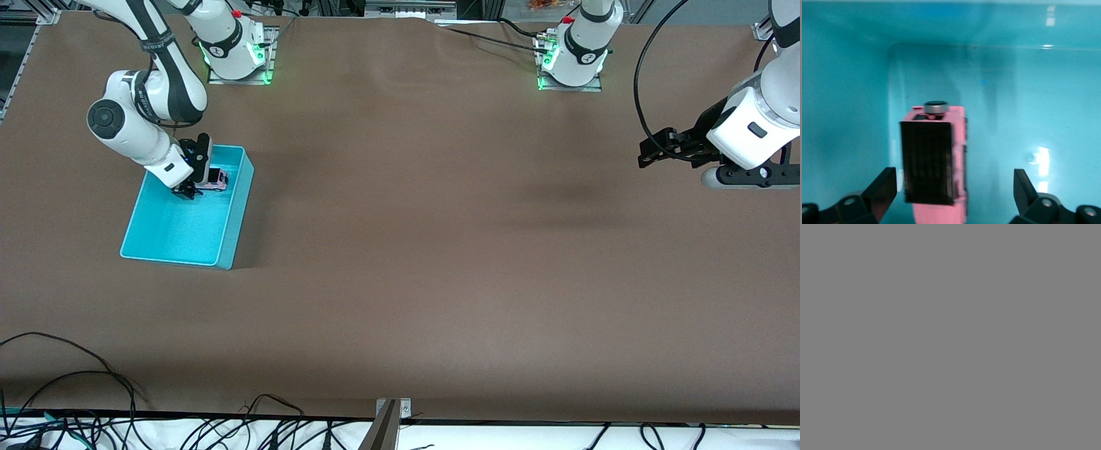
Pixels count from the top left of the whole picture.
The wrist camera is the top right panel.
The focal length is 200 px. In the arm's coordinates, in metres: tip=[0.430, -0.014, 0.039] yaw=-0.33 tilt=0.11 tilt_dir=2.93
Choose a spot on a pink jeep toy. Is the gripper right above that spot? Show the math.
Pink jeep toy: at (938, 164)
Going straight down, the gripper lands at: (956, 173)
Gap right in the image ≈ -0.008 m
Gap up in the image ≈ 0.018 m
Image right, in the arm's axes = (cos(yaw), sin(yaw)) = (cos(-0.33), sin(-0.33)) = (0.946, -0.324)
Image up, in the arm's axes = (-sin(yaw), cos(yaw)) = (0.324, 0.946)
Move = gap right × image right + gap up × image up = -0.008 × (0.946, -0.324) + 0.018 × (0.324, 0.946) = (-0.002, 0.020) m
Goal = tip + move = (0.430, -0.014) + (-0.002, 0.020) = (0.428, 0.006) m
Distance to move = √((-0.002)² + 0.020²) = 0.02010 m
Lined up (within 0.02 m)? 0.02010 ≥ 0.02, so no
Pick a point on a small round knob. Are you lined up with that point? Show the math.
Small round knob: at (936, 107)
Going straight down, the gripper lands at: (956, 173)
Gap right in the image ≈ -0.013 m
Gap up in the image ≈ 0.056 m
Image right, in the arm's axes = (cos(yaw), sin(yaw)) = (cos(-0.33), sin(-0.33)) = (0.946, -0.324)
Image up, in the arm's axes = (-sin(yaw), cos(yaw)) = (0.324, 0.946)
Move = gap right × image right + gap up × image up = -0.013 × (0.946, -0.324) + 0.056 × (0.324, 0.946) = (0.006, 0.057) m
Goal = tip + move = (0.430, -0.014) + (0.006, 0.057) = (0.436, 0.043) m
Distance to move = √(0.006² + 0.057²) = 0.057 m
Lined up (within 0.02 m)? 0.057 ≥ 0.02, so no
